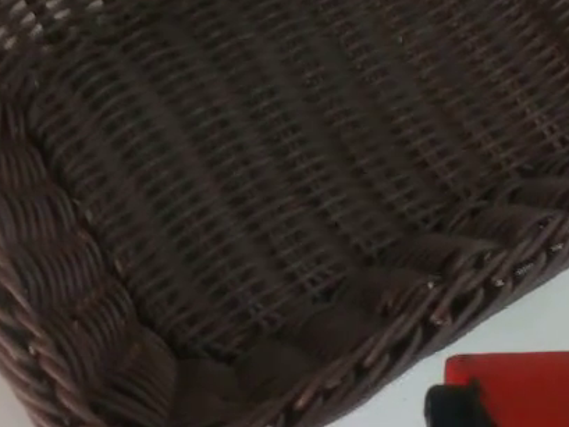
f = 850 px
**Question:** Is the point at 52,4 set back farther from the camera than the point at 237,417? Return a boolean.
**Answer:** true

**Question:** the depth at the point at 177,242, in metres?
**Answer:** 0.301 m

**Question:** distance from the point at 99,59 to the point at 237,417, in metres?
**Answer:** 0.150 m

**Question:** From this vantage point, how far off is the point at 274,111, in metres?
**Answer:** 0.320 m

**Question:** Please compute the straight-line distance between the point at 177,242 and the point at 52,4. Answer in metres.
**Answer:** 0.095 m

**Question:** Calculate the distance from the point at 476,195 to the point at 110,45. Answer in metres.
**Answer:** 0.147 m

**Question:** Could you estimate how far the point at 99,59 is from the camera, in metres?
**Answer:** 0.320 m

